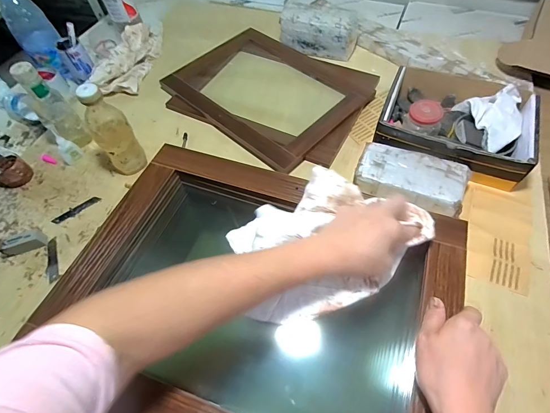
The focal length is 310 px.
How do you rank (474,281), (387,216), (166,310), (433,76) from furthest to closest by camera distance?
(433,76)
(474,281)
(387,216)
(166,310)

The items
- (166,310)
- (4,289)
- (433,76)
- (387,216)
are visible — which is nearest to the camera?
(166,310)

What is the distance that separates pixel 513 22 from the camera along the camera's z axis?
100.8 cm

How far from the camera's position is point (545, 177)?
67.3cm

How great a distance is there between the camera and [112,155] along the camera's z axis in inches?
26.42

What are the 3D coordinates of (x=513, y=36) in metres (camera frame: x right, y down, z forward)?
(0.753, -0.534, 0.962)

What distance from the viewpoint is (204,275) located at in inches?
11.25

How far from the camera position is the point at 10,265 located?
0.629 metres

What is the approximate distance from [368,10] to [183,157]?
0.915 meters

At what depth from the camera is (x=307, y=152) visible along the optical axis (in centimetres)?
72.4

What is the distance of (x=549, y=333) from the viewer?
0.492 m

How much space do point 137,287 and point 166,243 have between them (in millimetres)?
254

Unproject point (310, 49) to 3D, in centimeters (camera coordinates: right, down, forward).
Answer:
(10.8, -46.9, 93.6)

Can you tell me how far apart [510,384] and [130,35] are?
116.3 cm

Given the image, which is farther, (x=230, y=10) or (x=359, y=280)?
(x=230, y=10)

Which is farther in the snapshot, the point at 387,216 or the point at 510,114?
the point at 510,114

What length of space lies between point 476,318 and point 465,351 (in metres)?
0.059

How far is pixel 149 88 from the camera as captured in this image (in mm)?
896

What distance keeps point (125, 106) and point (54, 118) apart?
7.56 inches

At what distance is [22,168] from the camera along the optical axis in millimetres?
722

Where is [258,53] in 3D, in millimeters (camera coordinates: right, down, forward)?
(-48, -468, 963)

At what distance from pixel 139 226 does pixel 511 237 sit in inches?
26.17

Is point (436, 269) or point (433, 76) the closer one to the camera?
point (436, 269)
